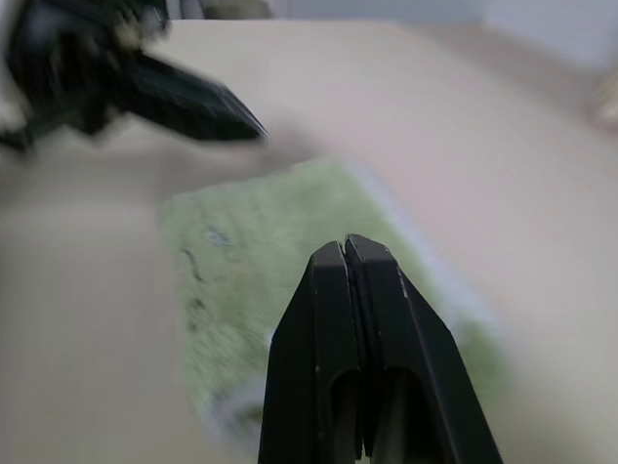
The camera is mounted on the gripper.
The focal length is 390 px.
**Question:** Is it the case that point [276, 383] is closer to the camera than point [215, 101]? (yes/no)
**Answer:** Yes

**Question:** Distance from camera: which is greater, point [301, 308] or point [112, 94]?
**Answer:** point [112, 94]

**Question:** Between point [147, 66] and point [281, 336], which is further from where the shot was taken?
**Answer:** point [147, 66]

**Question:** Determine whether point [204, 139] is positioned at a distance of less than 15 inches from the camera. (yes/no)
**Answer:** Yes

